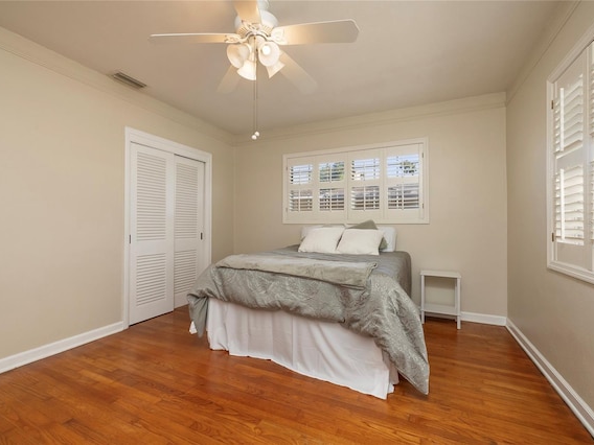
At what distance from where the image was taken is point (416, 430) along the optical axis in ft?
4.84

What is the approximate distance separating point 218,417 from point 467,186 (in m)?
3.34

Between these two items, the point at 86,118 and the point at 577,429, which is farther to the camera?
the point at 86,118

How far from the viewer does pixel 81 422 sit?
1.51m

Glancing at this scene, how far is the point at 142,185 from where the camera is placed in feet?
10.2

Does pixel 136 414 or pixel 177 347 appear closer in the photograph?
pixel 136 414

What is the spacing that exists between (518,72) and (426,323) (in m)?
2.67

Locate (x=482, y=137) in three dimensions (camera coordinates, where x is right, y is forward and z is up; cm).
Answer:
(210, 321, 97)

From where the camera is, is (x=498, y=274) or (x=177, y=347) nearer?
(x=177, y=347)

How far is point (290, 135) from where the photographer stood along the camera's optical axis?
4198mm

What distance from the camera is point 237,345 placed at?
7.68 feet

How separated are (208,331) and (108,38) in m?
2.55

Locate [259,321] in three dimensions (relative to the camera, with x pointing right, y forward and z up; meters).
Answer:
(-0.31, 2.26, -0.81)

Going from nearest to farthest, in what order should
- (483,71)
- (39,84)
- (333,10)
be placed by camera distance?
1. (333,10)
2. (39,84)
3. (483,71)

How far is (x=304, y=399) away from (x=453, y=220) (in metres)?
2.65

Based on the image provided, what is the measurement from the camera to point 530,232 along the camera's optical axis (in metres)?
2.42

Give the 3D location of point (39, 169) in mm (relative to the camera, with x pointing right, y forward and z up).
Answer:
(-2142, 2237, 438)

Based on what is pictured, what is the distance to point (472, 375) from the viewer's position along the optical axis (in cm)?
203

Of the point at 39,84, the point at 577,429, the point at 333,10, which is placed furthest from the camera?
the point at 39,84

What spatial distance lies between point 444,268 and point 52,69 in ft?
14.5

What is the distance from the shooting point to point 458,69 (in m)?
2.65

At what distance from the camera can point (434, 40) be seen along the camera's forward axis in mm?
2213

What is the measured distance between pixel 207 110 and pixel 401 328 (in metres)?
3.32
